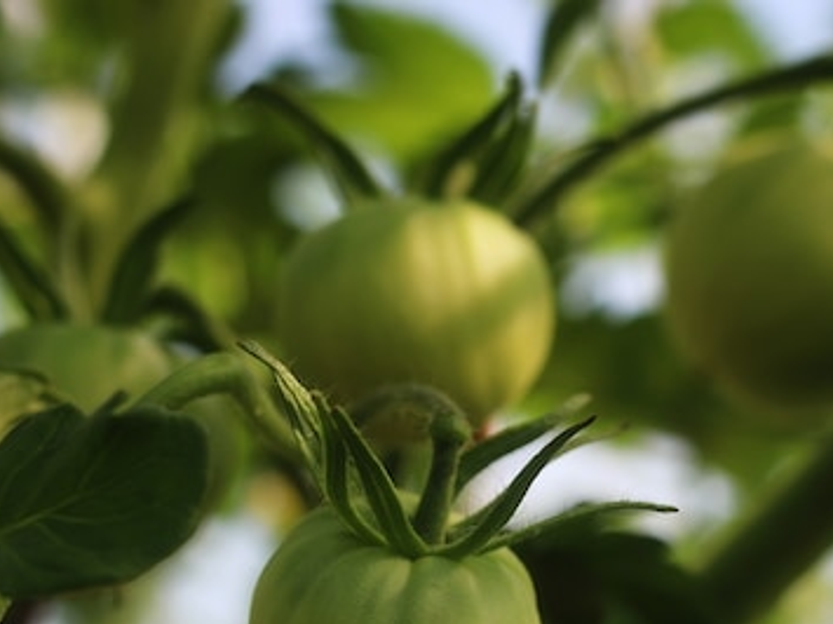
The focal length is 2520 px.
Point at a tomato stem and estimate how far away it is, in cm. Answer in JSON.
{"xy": [231, 385], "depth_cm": 49.4}
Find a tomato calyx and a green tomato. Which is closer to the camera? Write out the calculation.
Tomato calyx: pixel (444, 470), depth ≈ 48.7 cm
Green tomato: pixel (64, 378), depth ≈ 56.8 cm
Compare the depths: 48.7 < 56.8
Closer: tomato calyx
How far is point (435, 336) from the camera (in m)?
0.60
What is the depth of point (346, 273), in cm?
59.8
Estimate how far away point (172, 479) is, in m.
0.48
